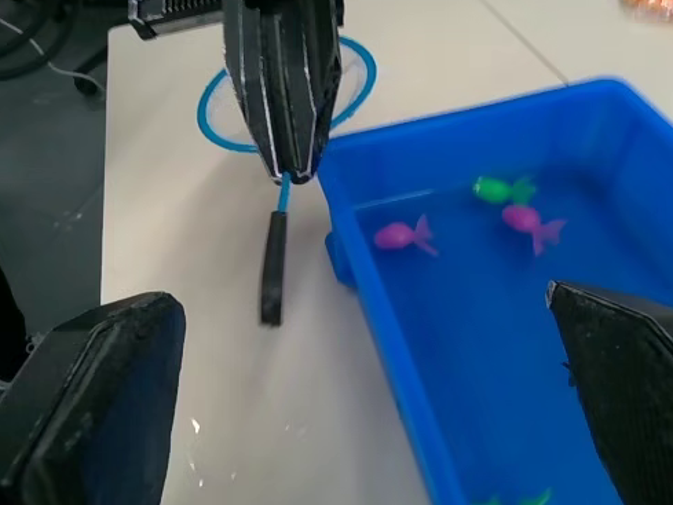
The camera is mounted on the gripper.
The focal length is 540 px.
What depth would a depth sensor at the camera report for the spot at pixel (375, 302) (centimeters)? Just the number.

24.1

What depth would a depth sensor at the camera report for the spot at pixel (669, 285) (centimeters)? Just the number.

29.4

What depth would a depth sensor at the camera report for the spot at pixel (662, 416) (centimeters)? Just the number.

6.7

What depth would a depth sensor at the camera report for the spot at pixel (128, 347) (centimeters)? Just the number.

7.2

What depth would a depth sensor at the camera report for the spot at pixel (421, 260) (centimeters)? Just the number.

32.5

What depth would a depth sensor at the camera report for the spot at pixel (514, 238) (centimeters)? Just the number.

33.0

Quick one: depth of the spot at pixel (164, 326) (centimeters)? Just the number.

8.6

